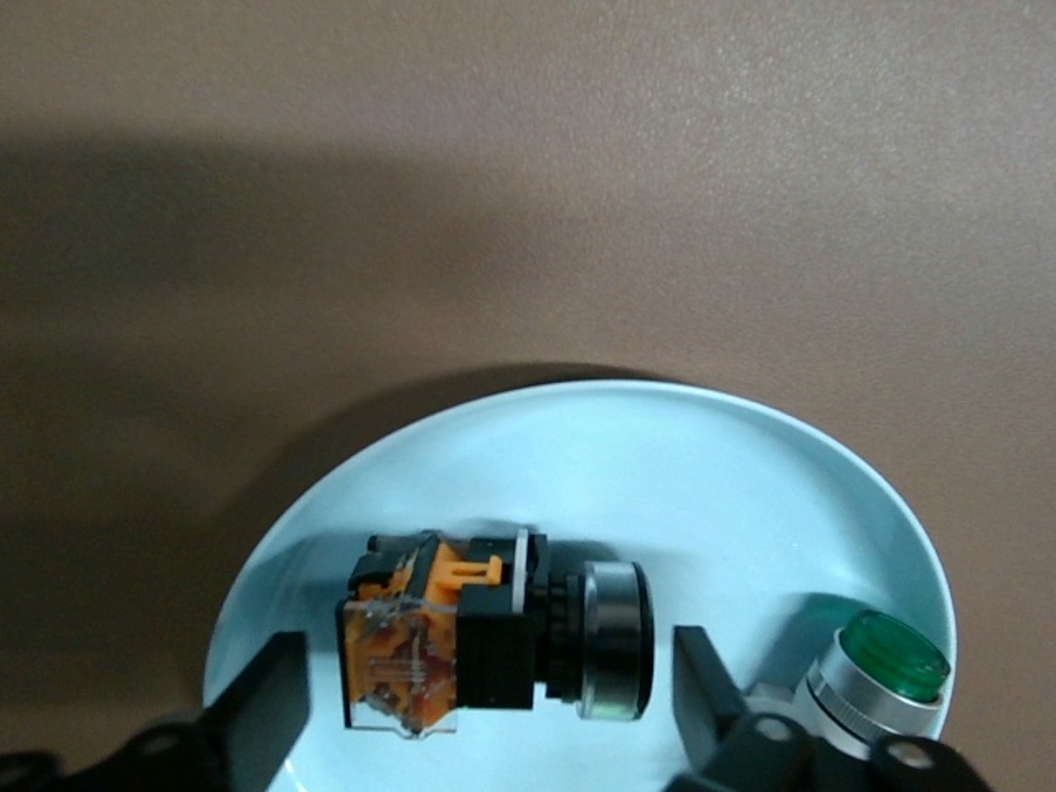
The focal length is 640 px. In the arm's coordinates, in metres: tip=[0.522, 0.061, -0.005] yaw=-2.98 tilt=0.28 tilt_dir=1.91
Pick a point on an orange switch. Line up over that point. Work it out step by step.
Orange switch: at (495, 636)
Spot straight below the gripper: (493, 641)
Offset right in the picture: about 0.002 m
Offset up in the picture: about 0.026 m
Picture right, in the arm's axes = (cos(yaw), sin(yaw)) = (cos(-2.98), sin(-2.98)) = (-0.987, -0.161)
Picture up, in the arm's axes = (-sin(yaw), cos(yaw)) = (0.161, -0.987)
Move = offset right * picture right + offset up * picture up = 0.002 * (-0.987, -0.161) + 0.026 * (0.161, -0.987) = (0.002, -0.026) m
Target = tip + move = (0.522, 0.061) + (0.002, -0.026) = (0.524, 0.035) m
Distance to move = sqrt(0.002^2 + (-0.026)^2) = 0.026 m
Already lined up (within 0.02 m)? 0.026 >= 0.02, so no
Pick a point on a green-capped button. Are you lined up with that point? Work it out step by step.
Green-capped button: at (883, 659)
Spot straight below the gripper: (493, 641)
Offset right in the picture: about 0.094 m
Offset up in the picture: about 0.004 m
Picture right, in the arm's axes = (cos(yaw), sin(yaw)) = (cos(-2.98), sin(-2.98)) = (-0.987, -0.161)
Picture up, in the arm's axes = (-sin(yaw), cos(yaw)) = (0.161, -0.987)
Move = offset right * picture right + offset up * picture up = 0.094 * (-0.987, -0.161) + 0.004 * (0.161, -0.987) = (-0.092, -0.019) m
Target = tip + move = (0.522, 0.061) + (-0.092, -0.019) = (0.430, 0.042) m
Distance to move = sqrt((-0.092)^2 + (-0.019)^2) = 0.094 m
Lined up (within 0.02 m)? 0.094 >= 0.02, so no
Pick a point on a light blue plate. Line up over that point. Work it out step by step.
Light blue plate: at (725, 495)
Spot straight below the gripper: (493, 641)
Offset right in the picture: about 0.057 m
Offset up in the picture: about 0.041 m
Picture right, in the arm's axes = (cos(yaw), sin(yaw)) = (cos(-2.98), sin(-2.98)) = (-0.987, -0.161)
Picture up, in the arm's axes = (-sin(yaw), cos(yaw)) = (0.161, -0.987)
Move = offset right * picture right + offset up * picture up = 0.057 * (-0.987, -0.161) + 0.041 * (0.161, -0.987) = (-0.050, -0.050) m
Target = tip + move = (0.522, 0.061) + (-0.050, -0.050) = (0.472, 0.011) m
Distance to move = sqrt((-0.050)^2 + (-0.050)^2) = 0.071 m
Already lined up (within 0.02 m)? 0.071 >= 0.02, so no
